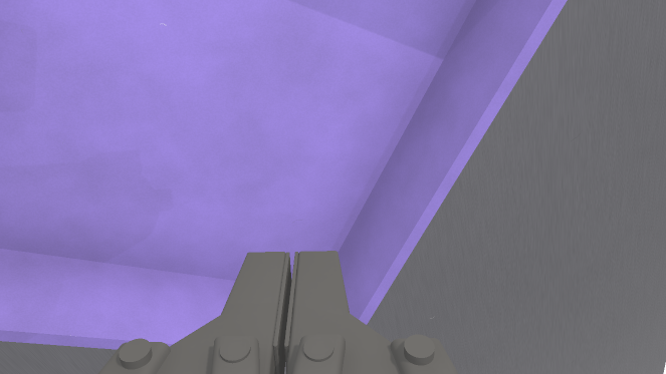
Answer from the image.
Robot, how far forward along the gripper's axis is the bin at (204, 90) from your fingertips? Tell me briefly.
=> Approx. 151 mm.
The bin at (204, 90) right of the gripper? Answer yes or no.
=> No.
